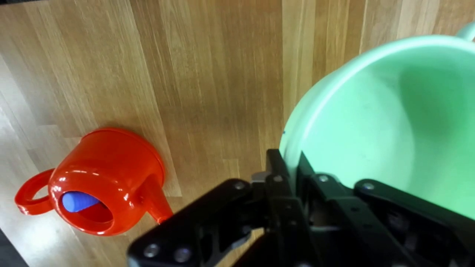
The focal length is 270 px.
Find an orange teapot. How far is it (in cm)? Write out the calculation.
Location: (104, 184)
Edges: (78, 143), (102, 235)
Size in pixels = √((102 − 78)² + (235 − 143)²) = 95 px
Physical size ≈ 10.2 cm
Distance = focal length × physical size / size in pixels = 270 × 10.2 / 95 = 29.0 cm
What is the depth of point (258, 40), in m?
0.257
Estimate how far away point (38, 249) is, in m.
0.490
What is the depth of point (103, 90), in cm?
30.5
